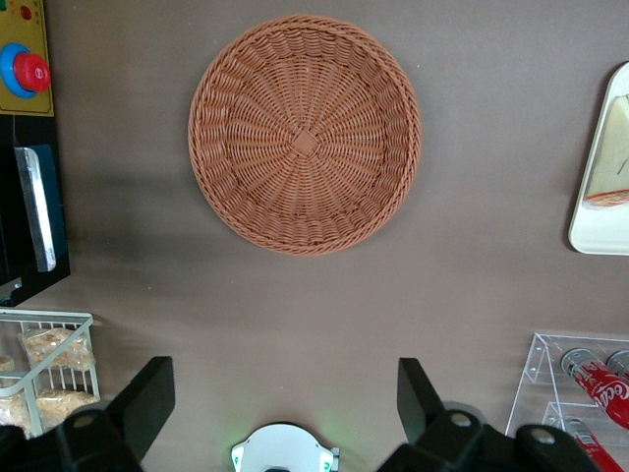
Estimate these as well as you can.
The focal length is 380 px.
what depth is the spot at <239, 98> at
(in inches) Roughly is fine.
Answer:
20 in
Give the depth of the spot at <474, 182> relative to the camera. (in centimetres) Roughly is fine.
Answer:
54 cm
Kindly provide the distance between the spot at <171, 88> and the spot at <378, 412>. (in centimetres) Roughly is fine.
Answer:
62 cm
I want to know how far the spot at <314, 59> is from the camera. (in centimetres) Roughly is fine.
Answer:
49 cm
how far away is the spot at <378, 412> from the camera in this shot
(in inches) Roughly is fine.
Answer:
27 in
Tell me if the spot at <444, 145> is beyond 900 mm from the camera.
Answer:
nope
